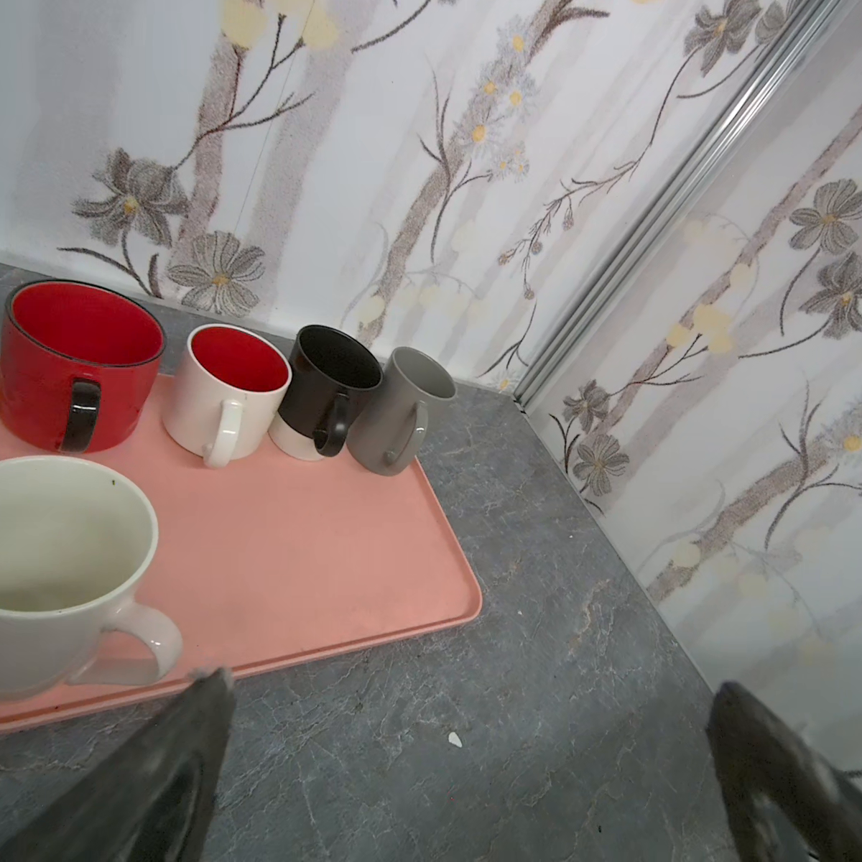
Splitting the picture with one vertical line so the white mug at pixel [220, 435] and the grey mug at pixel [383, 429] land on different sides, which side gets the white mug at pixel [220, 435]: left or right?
Left.
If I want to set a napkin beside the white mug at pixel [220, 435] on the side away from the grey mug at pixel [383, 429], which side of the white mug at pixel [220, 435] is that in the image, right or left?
Left.
